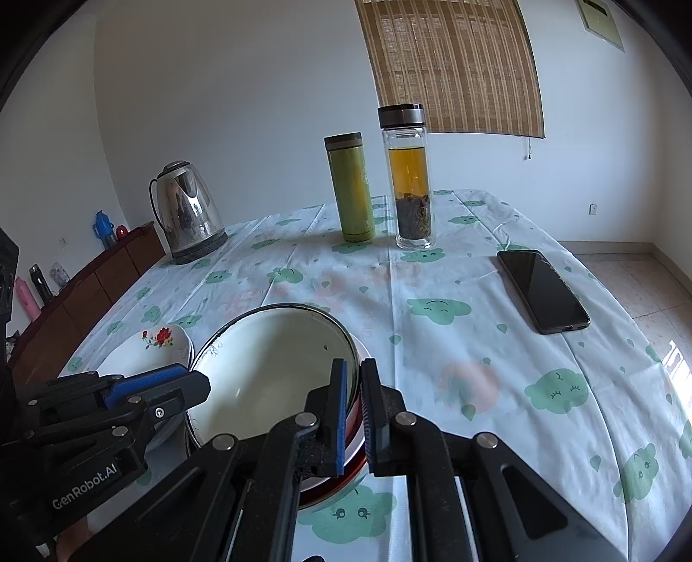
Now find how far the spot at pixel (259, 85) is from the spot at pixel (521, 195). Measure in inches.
approximately 76.9 inches
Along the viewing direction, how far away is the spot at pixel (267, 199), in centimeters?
approximately 174.3 centimeters
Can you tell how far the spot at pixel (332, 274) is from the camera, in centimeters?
approximately 36.9 centimeters
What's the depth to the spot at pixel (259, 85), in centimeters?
approximately 125.5 centimeters
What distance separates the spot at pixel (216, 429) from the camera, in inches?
approximately 5.3 inches
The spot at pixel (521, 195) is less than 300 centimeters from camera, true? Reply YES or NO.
YES
